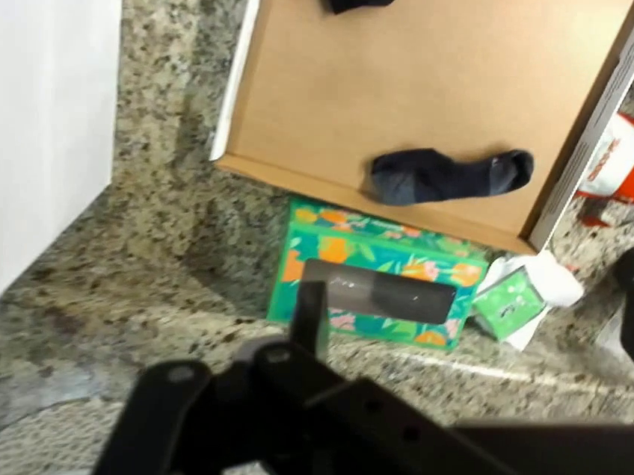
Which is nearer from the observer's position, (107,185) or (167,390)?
(167,390)

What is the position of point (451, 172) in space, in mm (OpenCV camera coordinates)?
(157, -75, 626)

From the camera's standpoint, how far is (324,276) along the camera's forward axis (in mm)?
597

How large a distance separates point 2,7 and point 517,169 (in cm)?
50.2

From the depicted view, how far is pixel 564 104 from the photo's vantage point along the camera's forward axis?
1.990 ft

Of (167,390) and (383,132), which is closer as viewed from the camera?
(167,390)

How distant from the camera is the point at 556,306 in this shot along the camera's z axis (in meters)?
0.730

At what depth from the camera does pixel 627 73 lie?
22.53 inches

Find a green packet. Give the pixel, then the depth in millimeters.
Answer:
(508,304), 683 millimeters

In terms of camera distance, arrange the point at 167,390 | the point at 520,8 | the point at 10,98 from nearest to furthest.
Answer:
the point at 167,390 < the point at 10,98 < the point at 520,8

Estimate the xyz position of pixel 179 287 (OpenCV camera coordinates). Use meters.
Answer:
(-0.157, 0.059, 0.653)

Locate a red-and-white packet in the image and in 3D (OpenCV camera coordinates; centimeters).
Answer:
(625,159), at (35.1, -9.0, 59.4)

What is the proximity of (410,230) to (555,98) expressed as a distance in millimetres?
224

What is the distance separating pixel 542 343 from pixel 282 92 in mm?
479

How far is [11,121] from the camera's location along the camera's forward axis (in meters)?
0.390

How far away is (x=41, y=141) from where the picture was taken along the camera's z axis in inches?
17.36

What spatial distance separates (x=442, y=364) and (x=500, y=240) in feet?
0.551

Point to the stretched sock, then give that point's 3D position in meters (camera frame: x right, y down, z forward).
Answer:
(448, 175), at (0.154, -0.072, 0.628)

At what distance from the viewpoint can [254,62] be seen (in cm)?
58.8

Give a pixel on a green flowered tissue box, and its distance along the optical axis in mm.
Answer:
(374, 279), 602 mm

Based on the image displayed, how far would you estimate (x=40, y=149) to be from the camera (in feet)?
1.446
